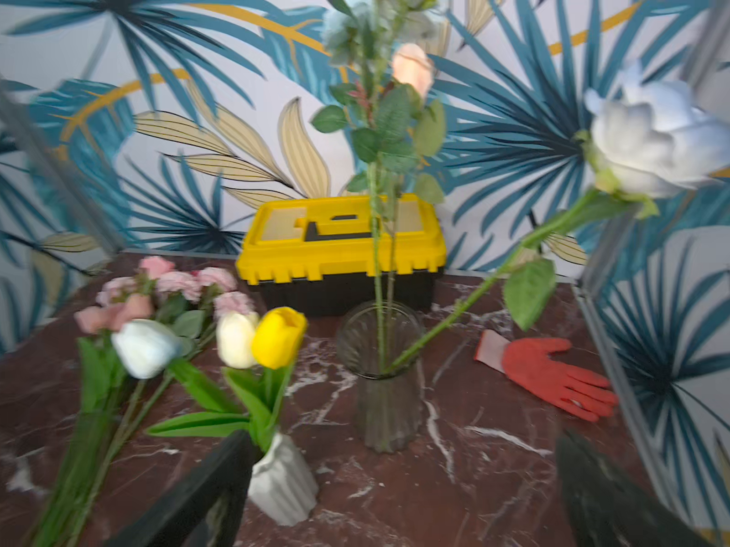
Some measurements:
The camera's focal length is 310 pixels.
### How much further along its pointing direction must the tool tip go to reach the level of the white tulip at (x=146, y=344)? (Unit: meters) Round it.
0.12 meters

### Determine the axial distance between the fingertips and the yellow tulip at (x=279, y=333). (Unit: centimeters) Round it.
12 centimeters

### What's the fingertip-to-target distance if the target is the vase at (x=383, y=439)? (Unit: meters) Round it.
0.38 meters

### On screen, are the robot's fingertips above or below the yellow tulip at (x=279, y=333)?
Below

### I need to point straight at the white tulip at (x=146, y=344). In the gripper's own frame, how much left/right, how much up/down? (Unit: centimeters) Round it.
Left 20 centimeters, then down 6 centimeters

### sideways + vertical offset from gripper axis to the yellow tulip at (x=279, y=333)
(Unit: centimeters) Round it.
Left 9 centimeters, then down 5 centimeters

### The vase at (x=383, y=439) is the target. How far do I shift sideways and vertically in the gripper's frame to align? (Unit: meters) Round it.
Left 0.03 meters, then down 0.31 meters

